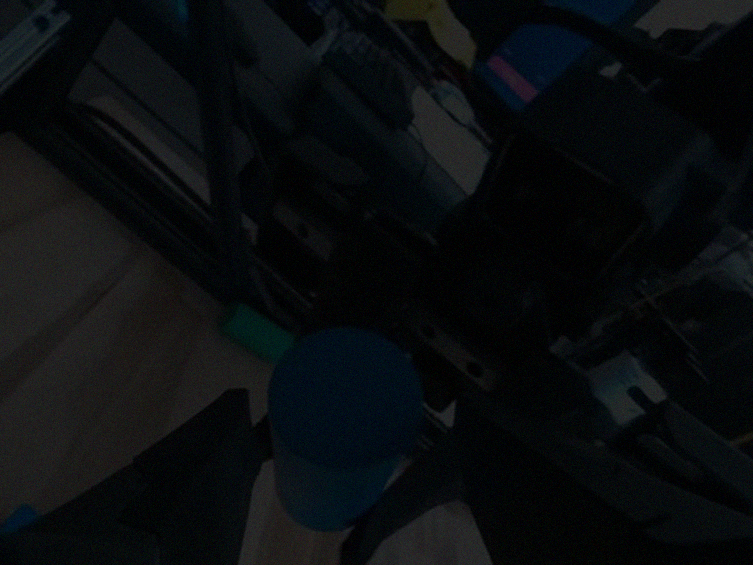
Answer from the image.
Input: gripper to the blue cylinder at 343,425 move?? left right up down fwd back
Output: The fingertips need to go 0.4 centimeters left, 0.1 centimeters down and 0.3 centimeters back.
